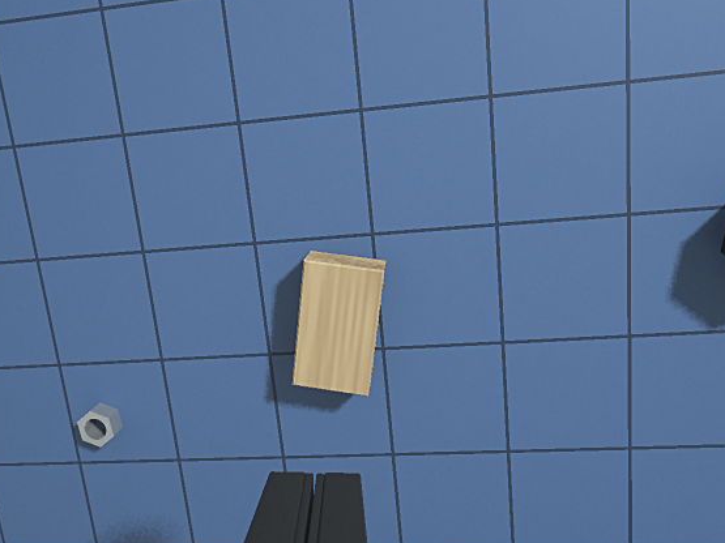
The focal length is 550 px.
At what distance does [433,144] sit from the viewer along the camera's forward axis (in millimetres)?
221

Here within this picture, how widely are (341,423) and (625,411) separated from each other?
0.402 ft

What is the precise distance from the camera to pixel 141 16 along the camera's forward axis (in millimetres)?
218

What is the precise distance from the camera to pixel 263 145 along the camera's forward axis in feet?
0.744

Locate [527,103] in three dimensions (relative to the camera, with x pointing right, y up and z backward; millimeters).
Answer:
(64, 66, -214)

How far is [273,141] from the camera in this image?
226 mm

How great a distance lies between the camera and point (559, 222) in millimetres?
224

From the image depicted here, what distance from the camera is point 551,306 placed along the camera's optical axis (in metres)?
0.233

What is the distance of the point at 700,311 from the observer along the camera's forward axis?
229mm

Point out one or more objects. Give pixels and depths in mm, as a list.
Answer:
- block (337, 323): 224 mm
- nut (94, 431): 264 mm

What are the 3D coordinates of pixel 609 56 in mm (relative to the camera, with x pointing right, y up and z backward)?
(93, 81, -207)

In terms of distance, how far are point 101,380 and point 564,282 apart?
214 mm

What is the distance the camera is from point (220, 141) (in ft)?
0.748
